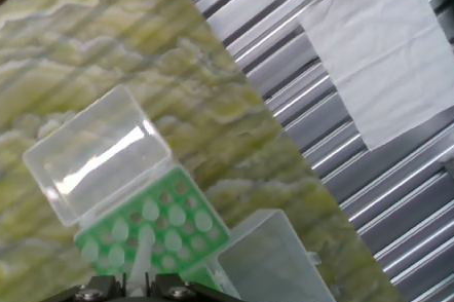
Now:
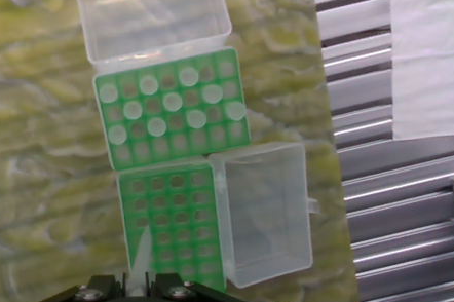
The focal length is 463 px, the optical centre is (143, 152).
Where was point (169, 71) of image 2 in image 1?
[133, 207]
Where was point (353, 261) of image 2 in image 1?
[383, 270]
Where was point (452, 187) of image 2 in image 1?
[445, 168]
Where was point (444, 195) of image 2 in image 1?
[441, 178]
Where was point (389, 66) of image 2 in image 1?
[335, 89]
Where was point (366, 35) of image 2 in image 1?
[300, 73]
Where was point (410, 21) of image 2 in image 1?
[333, 44]
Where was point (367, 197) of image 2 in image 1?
[369, 210]
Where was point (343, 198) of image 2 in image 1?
[348, 220]
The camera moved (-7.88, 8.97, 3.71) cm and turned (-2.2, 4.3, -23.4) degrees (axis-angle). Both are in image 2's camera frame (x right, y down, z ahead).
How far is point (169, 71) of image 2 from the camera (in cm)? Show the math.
Match in image 1: (133, 207)
Lens distortion: small
Without the rotation = (133, 207) rotated by (2.2, -4.3, 23.4) degrees = (82, 174)
Shift in y = 174 - 71 = 103 px
Pixels from centre = 174 - 152 = 22 px
Depth = (focal length * move down - pixels from centre * move ahead) / shift = (463 * 8.97 - 22 * 3.71) / 103 = (4153.11 - 81.62) / 103 = 4071.49 / 103 = 39.5 cm
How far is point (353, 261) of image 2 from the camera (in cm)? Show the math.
Match in image 1: (383, 270)
Lens distortion: small
Without the rotation = (383, 270) rotated by (2.2, -4.3, 23.4) degrees = (279, 323)
Shift in x = 279 - 353 = -74 px
Pixels from centre = 279 - 143 = 136 px
Depth = (focal length * move right - pixels from centre * move ahead) / shift = (463 * (-7.88) - 136 * 3.71) / (-74) = (-3648.44 - 504.56) / (-74) = -4153 / (-74) = 56.1 cm
